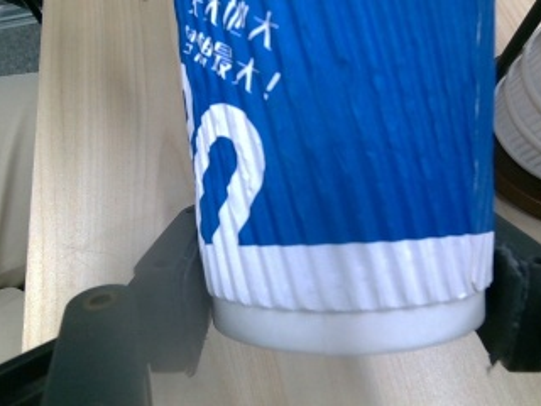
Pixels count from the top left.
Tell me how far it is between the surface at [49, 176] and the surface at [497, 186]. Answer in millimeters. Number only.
229
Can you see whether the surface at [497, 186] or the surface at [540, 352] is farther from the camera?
surface at [497, 186]
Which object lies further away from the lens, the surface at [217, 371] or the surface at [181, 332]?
surface at [217, 371]
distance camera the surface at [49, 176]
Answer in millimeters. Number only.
200
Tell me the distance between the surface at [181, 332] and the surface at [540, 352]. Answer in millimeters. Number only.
68
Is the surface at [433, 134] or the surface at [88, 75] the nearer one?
surface at [433, 134]
